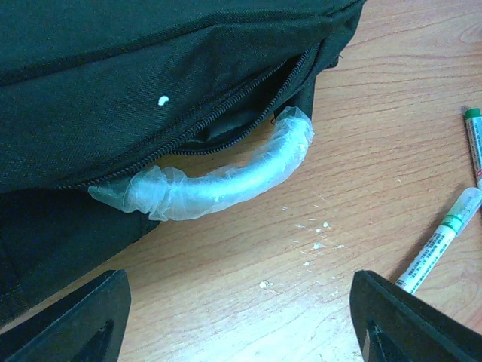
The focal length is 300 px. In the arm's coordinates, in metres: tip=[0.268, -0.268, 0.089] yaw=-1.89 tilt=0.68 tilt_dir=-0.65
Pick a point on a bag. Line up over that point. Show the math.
Bag: at (114, 86)
Spot straight below the gripper: (206, 269)
Error right in the picture ≈ -0.045 m
Error up in the picture ≈ 0.068 m
Picture right, in the arm's axes = (cos(yaw), sin(yaw)) = (cos(-1.89), sin(-1.89)) = (-0.314, -0.949)
Picture up, in the arm's axes = (-sin(yaw), cos(yaw)) = (0.949, -0.314)
Move = error right · picture right + error up · picture up = -0.045 · (-0.314, -0.949) + 0.068 · (0.949, -0.314) = (0.079, 0.021) m
Goal = tip + move = (0.268, -0.268) + (0.079, 0.021) = (0.347, -0.247) m
Distance to move = √(0.079² + 0.021²) = 0.082 m
Lined up before the move (within 0.02 m)? 0.082 ≥ 0.02, so no
